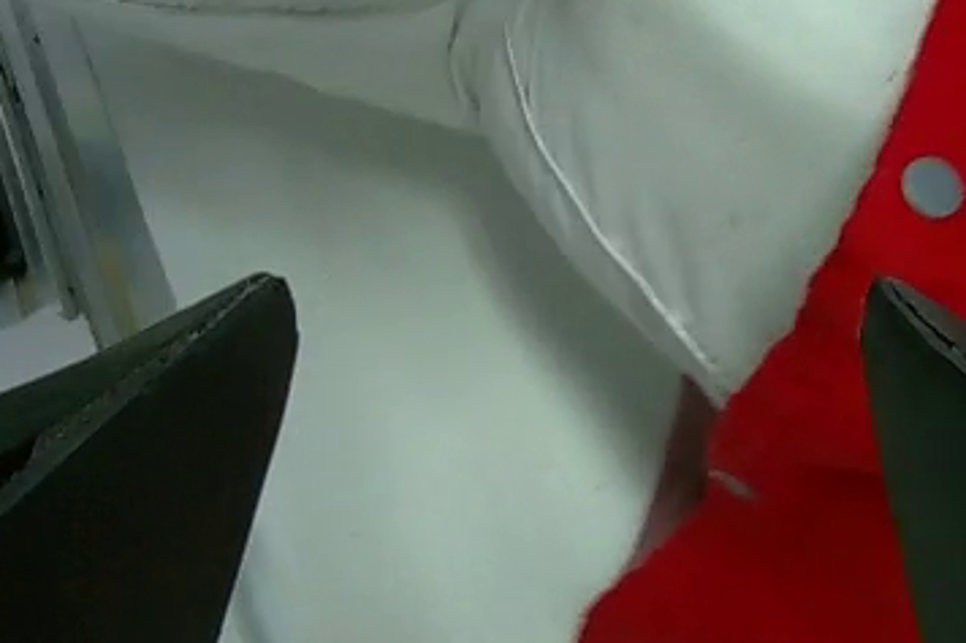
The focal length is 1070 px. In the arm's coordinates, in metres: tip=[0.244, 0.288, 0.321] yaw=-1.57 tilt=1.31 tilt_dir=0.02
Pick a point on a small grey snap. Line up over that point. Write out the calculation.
Small grey snap: at (929, 188)
Spot straight below the gripper: (663, 535)
Offset right in the image ≈ 0.074 m
Offset up in the image ≈ 0.061 m
Image right, in the arm's axes = (cos(yaw), sin(yaw)) = (cos(-1.57), sin(-1.57)) = (0.001, -1.000)
Image up, in the arm's axes = (-sin(yaw), cos(yaw)) = (1.000, 0.001)
Move = offset right × image right + offset up × image up = 0.074 × (0.001, -1.000) + 0.061 × (1.000, 0.001) = (0.061, -0.074) m
New position = tip + move = (0.244, 0.288) + (0.061, -0.074) = (0.305, 0.214) m
Distance to move = √(0.061² + (-0.074)²) = 0.096 m
Lined up already (within 0.02 m)? 0.096 ≥ 0.02, so no
